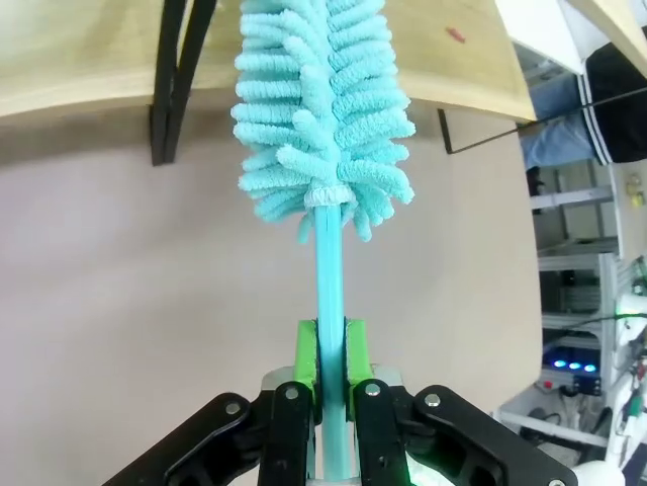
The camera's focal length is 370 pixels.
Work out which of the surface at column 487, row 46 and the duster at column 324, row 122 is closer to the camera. The duster at column 324, row 122 is the nearer one.
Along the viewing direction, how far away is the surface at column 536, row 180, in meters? I'd say 1.892 m.
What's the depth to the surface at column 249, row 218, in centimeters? The surface at column 249, row 218 sits about 38.9 cm away.
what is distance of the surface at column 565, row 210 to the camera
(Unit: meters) I'd estimate 2.218 m.
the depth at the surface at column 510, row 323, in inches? Roughly 22.6 in from the viewpoint.
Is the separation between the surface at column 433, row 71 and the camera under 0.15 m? no
